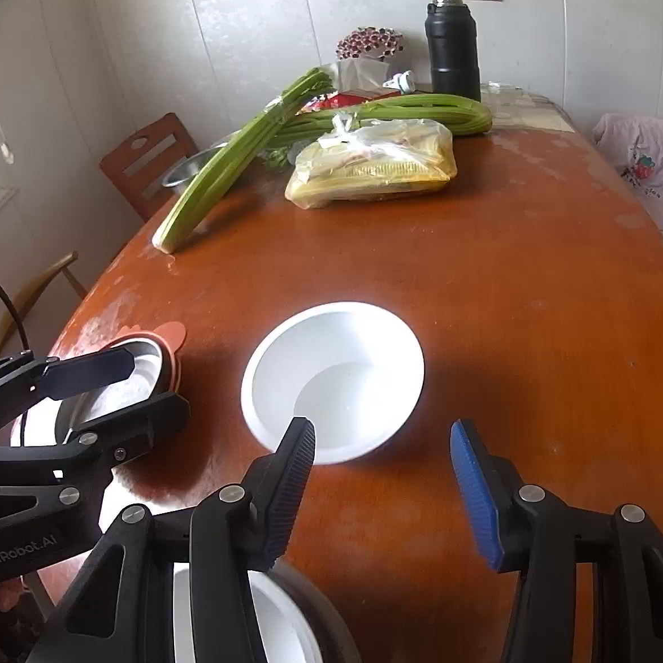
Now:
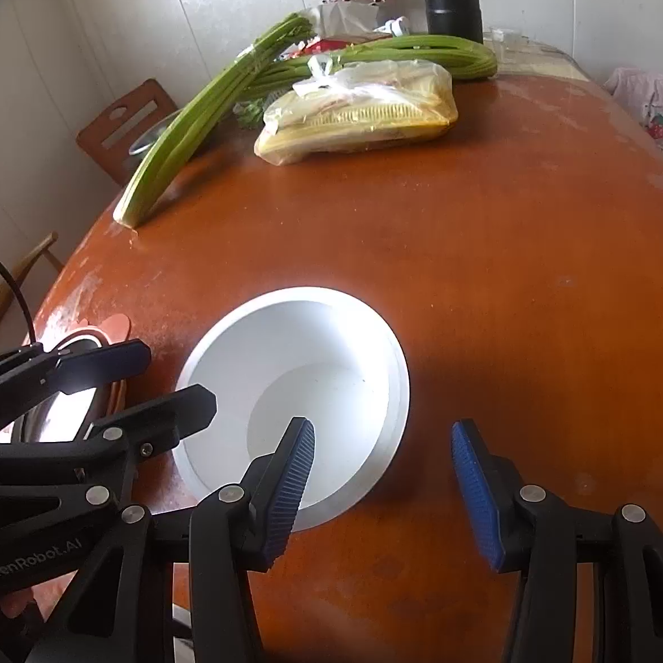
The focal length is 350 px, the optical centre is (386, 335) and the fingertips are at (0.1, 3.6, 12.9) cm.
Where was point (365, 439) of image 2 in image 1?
[387, 416]
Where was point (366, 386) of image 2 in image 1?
[391, 378]
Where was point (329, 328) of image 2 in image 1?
[363, 334]
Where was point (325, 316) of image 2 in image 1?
[362, 324]
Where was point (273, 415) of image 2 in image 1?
[313, 403]
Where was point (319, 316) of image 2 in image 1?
[356, 324]
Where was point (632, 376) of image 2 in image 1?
[591, 371]
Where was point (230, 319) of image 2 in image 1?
[284, 325]
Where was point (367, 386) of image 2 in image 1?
[391, 378]
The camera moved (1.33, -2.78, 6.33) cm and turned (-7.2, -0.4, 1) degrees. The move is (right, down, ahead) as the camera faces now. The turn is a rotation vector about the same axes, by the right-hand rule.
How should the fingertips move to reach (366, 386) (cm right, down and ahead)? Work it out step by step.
Match in image 1: (391, 378)
Lens distortion: small
Without the rotation = (391, 378) rotated by (7.2, 0.4, -1) degrees = (394, 334)
Disparity in y = 334 - 386 = -52 px
Pixels from centre = 334 - 335 = -1 px
Depth = (focal length × move down - pixels from centre × move ahead) / disparity = (350 × (-2.78) - (-1) × 6.33) / (-52) = (-973 - (-6.33)) / (-52) = -966.67 / (-52) = 18.6 cm
Right of the camera = (x - centre x) × depth / focal length = (366 - 386) × 18.6 / 350 = -1.1 cm
Down from the camera = (y - centre y) × depth / focal length = (386 - 335) × 18.6 / 350 = 2.7 cm
From the fingertips = (right, down, depth) - fingertips = (-1.1, 2.7, 18.6) - (0.1, 3.6, 12.9) = (-1.2, -0.9, 5.7) cm
Would the fingertips close on that exact spot? no
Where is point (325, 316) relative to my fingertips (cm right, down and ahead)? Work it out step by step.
Match in image 1: (362, 324)
Lens distortion: small
Without the rotation = (362, 324) rotated by (7.2, 0.4, -1) degrees = (364, 280)
Disparity in x = 364 - 325 = 39 px
Pixels from centre = 364 - 386 = -22 px
Depth = (focal length × move right - pixels from centre × move ahead) / disparity = (350 × 1.33 - (-22) × 6.33) / 39 = (465.5 - (-139.26)) / 39 = 604.76 / 39 = 15.5 cm
Right of the camera = (x - centre x) × depth / focal length = (325 - 386) × 15.5 / 350 = -2.7 cm
Down from the camera = (y - centre y) × depth / focal length = (316 - 335) × 15.5 / 350 = -0.8 cm
From the fingertips = (right, down, depth) - fingertips = (-2.7, -0.8, 15.5) - (0.1, 3.6, 12.9) = (-2.8, -4.4, 2.6) cm
Would the fingertips close on that exact spot? no
